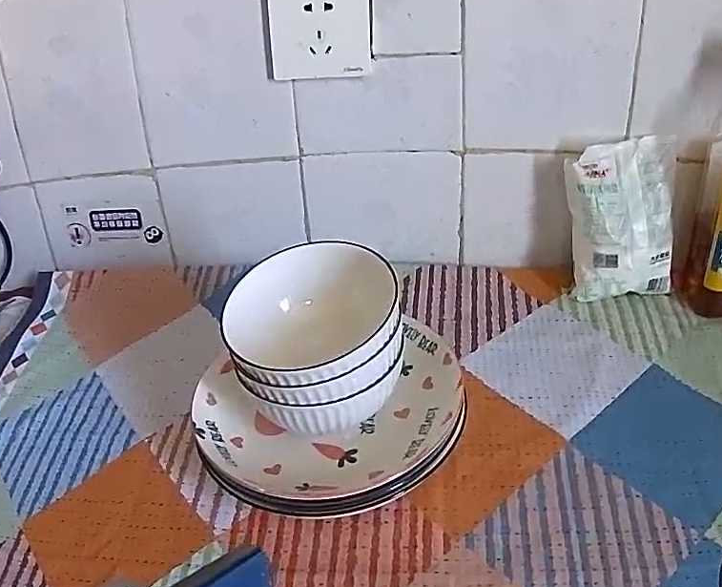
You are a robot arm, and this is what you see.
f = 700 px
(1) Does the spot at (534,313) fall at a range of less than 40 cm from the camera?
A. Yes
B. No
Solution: B.
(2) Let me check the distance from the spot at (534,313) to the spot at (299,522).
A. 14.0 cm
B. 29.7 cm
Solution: B.
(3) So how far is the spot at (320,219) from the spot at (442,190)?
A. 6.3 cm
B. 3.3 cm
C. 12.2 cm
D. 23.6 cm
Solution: C.
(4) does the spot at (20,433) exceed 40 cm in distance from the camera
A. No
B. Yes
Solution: B.
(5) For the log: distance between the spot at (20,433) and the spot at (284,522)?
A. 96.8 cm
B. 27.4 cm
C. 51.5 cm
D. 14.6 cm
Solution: B.
